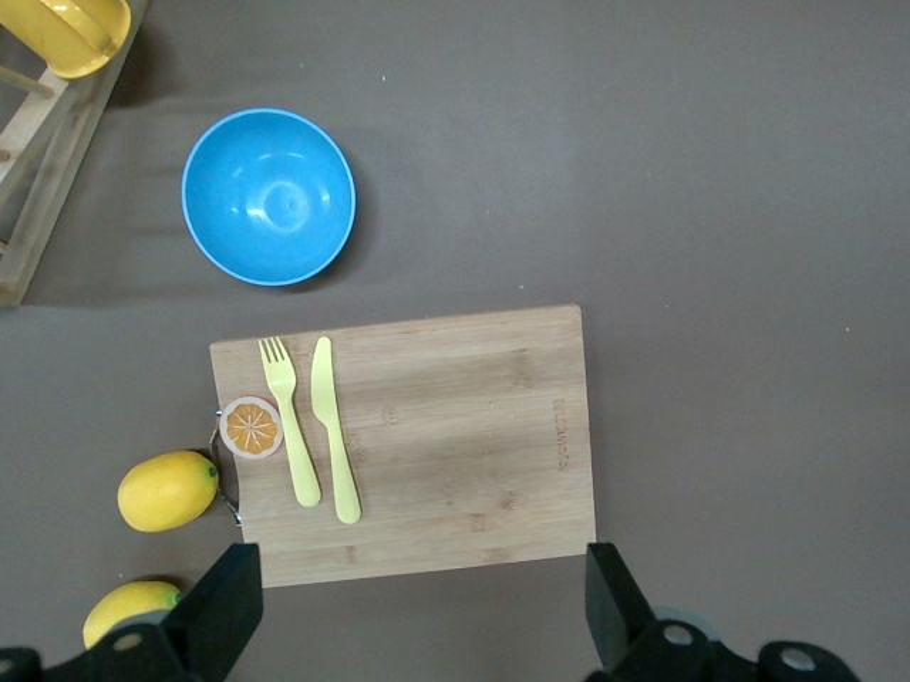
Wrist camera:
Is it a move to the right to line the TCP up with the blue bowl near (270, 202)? No
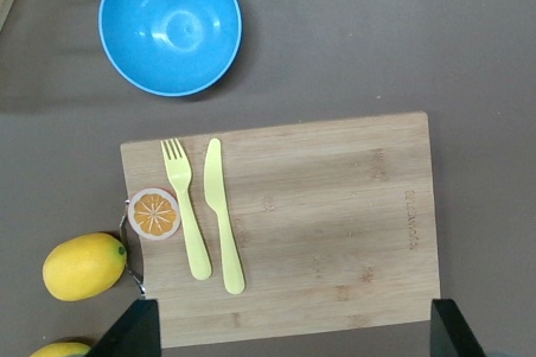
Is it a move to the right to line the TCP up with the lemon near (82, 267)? No
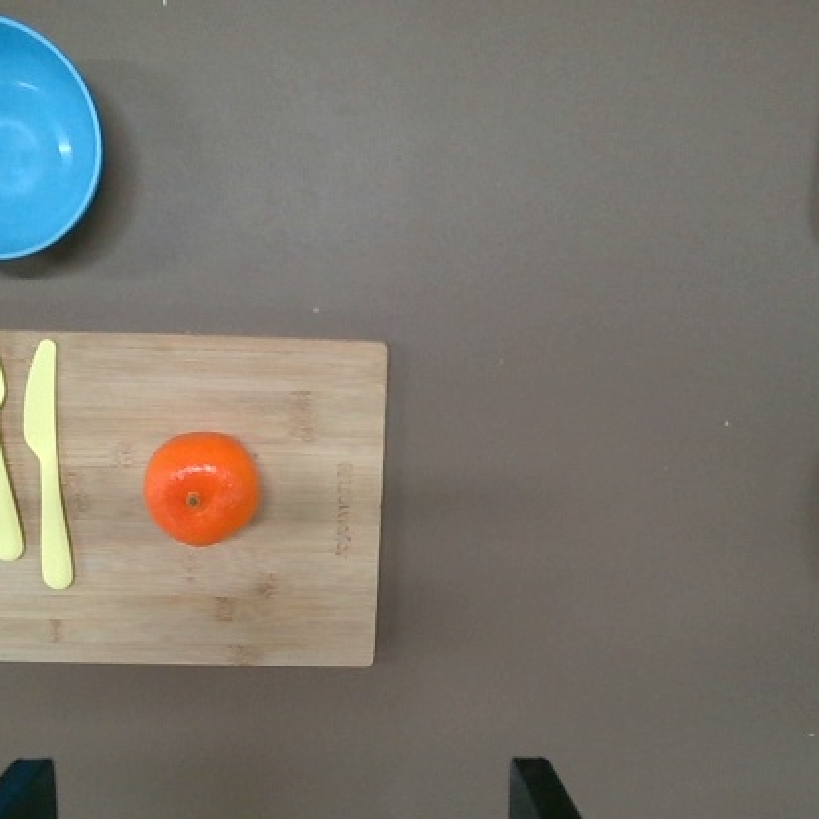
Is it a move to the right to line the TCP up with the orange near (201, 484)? No
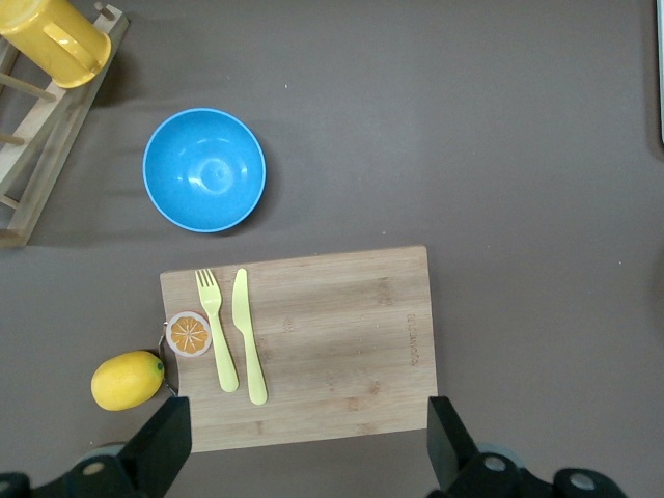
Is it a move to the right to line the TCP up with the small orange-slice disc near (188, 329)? No
